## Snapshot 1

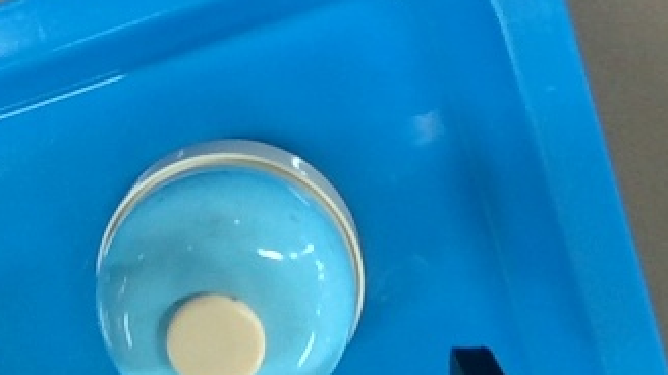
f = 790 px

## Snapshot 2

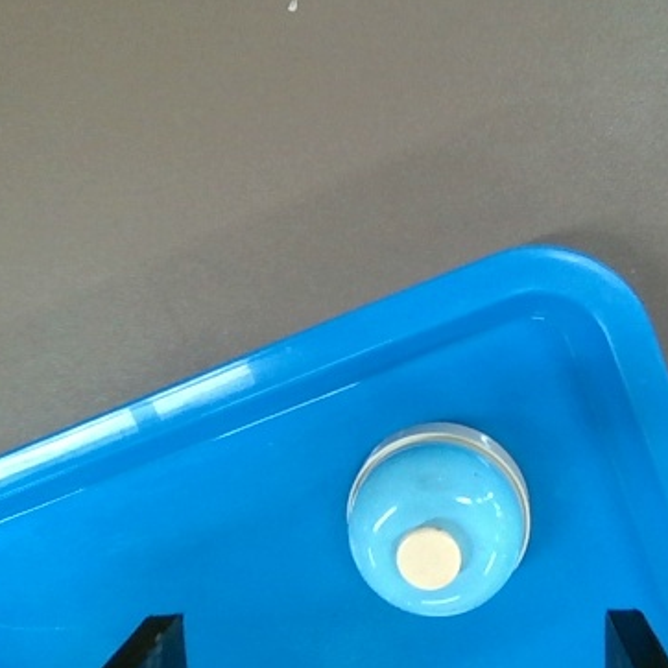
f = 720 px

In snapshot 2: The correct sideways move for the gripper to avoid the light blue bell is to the left.
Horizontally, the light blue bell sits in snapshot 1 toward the left.
